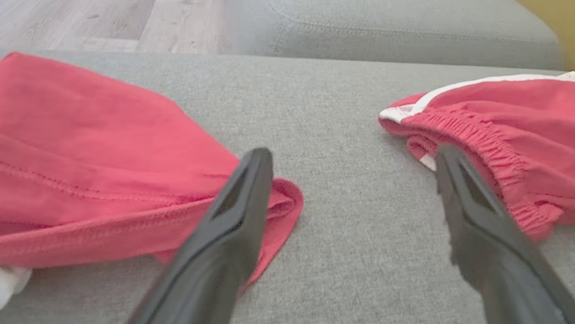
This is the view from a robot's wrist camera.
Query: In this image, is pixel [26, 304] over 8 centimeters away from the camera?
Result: Yes
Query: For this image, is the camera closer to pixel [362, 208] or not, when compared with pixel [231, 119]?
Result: Yes
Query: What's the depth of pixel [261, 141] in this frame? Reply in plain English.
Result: Measured from the camera, pixel [261, 141] is 27.6 centimeters away.
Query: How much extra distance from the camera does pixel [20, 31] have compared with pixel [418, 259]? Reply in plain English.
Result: The depth of pixel [20, 31] exceeds that of pixel [418, 259] by 95.2 centimeters.
